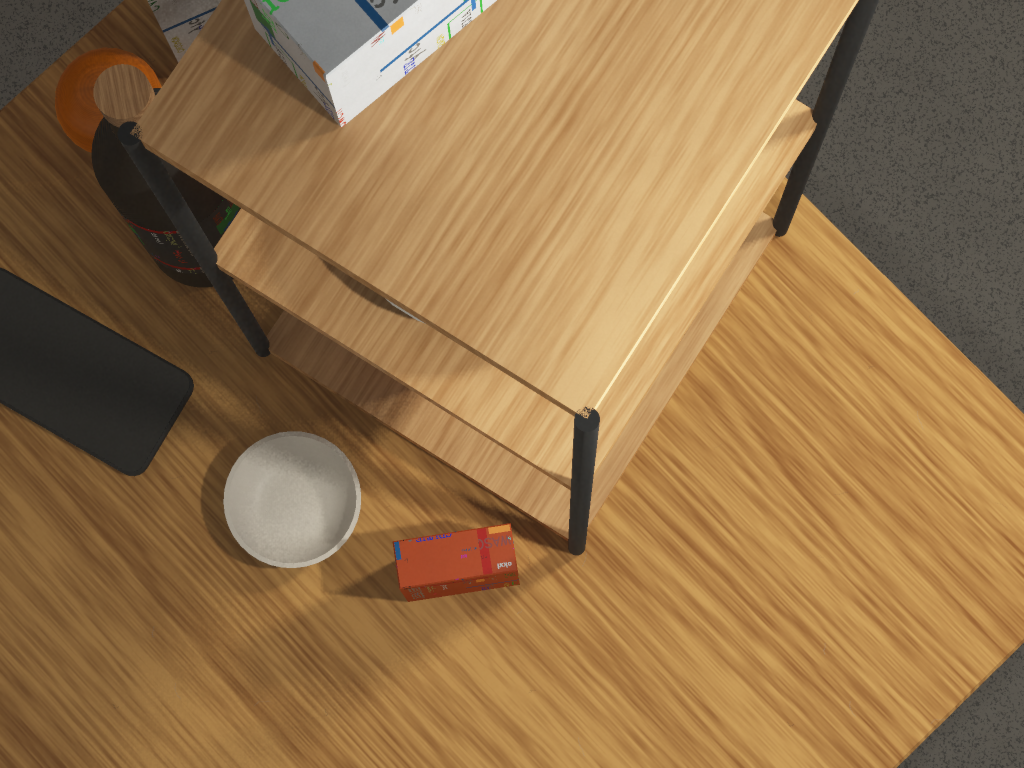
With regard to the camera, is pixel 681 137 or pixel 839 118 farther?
pixel 839 118

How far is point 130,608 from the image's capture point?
1507 millimetres

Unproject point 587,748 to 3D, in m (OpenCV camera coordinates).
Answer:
(0.047, 0.226, 1.486)

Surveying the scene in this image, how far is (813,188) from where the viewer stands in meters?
2.358

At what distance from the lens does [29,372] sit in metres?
1.526

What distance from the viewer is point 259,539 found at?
1502mm

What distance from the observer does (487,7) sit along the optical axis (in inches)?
41.65

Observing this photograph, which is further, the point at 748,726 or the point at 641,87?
the point at 748,726

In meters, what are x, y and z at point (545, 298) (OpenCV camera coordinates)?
(0.014, -0.037, 1.035)

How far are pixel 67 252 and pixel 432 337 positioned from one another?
37.1cm

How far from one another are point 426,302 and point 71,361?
0.549 m

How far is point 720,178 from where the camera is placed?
104.4 cm

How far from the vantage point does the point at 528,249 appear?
1039mm

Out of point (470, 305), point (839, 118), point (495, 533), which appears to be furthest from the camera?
point (839, 118)

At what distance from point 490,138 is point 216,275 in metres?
0.302

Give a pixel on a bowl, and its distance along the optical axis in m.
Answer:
(292, 499), 1.513 m

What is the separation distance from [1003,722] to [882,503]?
32.41 inches

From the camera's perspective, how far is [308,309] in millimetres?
1281
